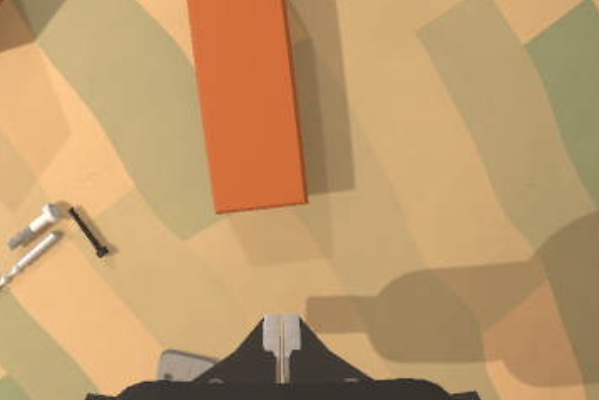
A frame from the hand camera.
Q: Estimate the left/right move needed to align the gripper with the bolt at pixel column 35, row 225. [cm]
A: 9.4 cm left, roughly.
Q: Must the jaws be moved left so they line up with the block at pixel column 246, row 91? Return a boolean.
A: true
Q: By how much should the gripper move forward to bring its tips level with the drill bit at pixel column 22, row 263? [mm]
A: About 9 mm, forward only.
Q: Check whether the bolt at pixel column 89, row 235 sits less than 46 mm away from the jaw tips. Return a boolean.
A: false
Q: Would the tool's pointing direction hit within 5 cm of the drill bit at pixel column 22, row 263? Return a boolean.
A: false
